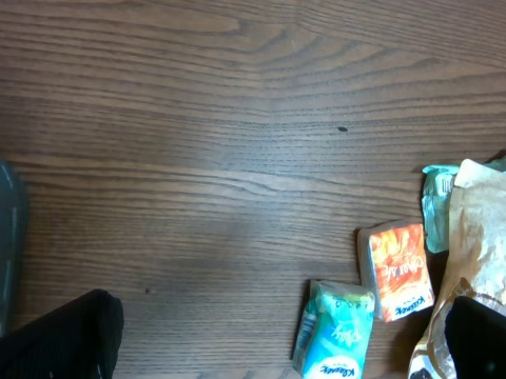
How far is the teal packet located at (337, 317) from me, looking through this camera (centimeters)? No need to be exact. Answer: 26
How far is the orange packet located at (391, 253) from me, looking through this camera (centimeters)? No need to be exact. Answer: 28
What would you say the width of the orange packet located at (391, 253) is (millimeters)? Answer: 55
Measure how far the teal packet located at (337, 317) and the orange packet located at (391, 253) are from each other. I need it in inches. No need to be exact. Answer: 3
